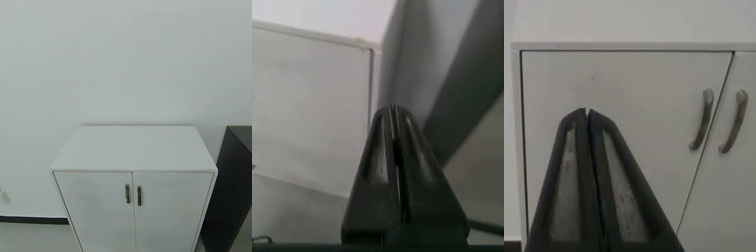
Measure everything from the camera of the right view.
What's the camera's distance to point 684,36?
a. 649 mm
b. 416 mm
b
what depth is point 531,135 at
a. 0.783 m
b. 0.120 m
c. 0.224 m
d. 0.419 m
d
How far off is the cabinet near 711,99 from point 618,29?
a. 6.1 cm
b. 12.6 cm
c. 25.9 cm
b
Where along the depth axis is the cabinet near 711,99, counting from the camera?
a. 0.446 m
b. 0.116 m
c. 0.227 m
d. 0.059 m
a
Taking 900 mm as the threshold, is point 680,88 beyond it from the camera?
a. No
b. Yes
a
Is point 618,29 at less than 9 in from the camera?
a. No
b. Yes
a
